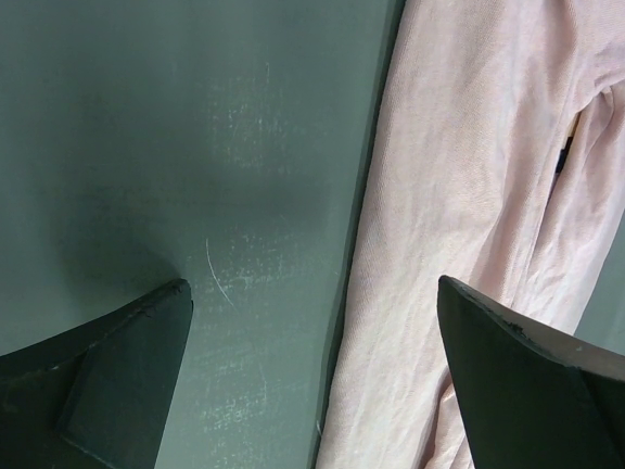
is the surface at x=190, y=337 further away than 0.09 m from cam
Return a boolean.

true

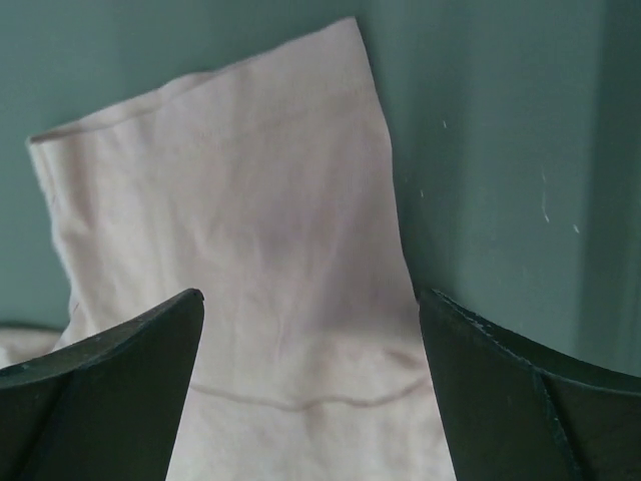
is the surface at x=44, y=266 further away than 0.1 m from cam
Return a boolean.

true

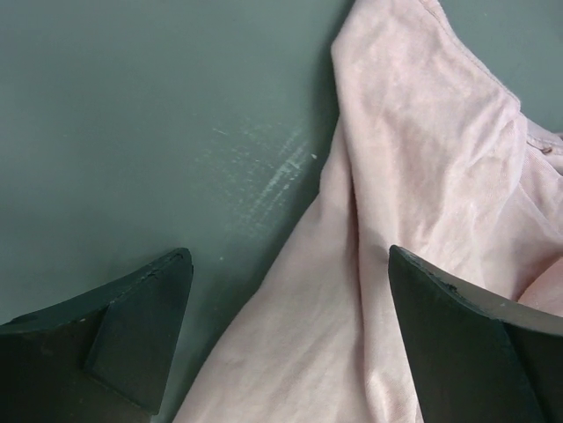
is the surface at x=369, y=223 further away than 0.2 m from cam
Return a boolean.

false

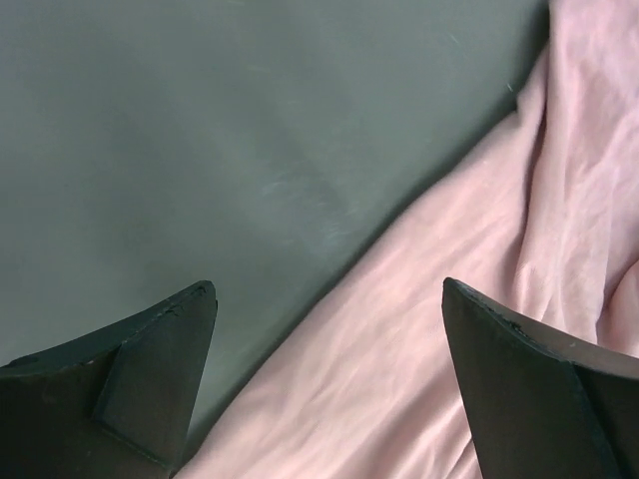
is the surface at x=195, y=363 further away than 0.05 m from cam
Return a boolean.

true

